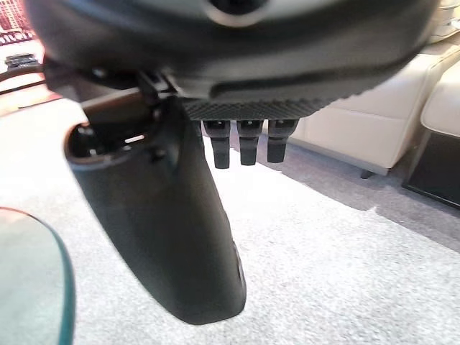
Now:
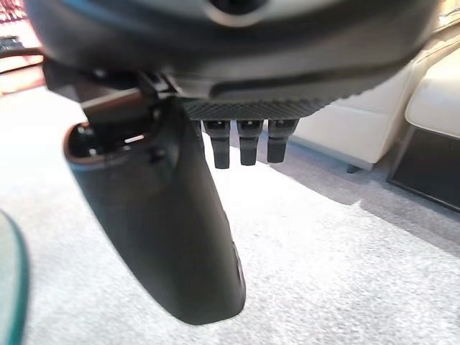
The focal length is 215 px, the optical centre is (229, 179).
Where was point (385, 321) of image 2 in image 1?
[407, 329]
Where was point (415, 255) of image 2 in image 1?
[434, 261]
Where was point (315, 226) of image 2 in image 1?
[330, 232]
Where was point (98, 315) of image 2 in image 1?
[116, 322]
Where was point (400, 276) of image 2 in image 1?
[421, 282]
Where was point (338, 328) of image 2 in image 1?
[358, 336]
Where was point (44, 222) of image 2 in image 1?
[60, 229]
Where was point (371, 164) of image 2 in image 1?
[386, 170]
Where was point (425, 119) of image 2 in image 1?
[441, 123]
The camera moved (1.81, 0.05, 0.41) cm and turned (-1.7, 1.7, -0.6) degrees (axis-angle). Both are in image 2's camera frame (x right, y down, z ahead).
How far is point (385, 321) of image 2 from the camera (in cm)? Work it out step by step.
Match in image 1: (407, 329)
Lens distortion: small
Corrected for the turn = (407, 329) rotated by (1.7, -1.7, 0.6) degrees = (392, 318)
Parallax in x = 392 - 385 = 7 px, too small to triangulate
Estimated depth ≈ 37.7 cm
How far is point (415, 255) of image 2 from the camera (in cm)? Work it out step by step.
Match in image 1: (434, 261)
Lens distortion: small
Corrected for the turn = (434, 261) rotated by (1.7, -1.7, 0.6) degrees = (419, 254)
Parallax in x = 419 - 415 = 4 px, too small to triangulate
Estimated depth ≈ 46.5 cm
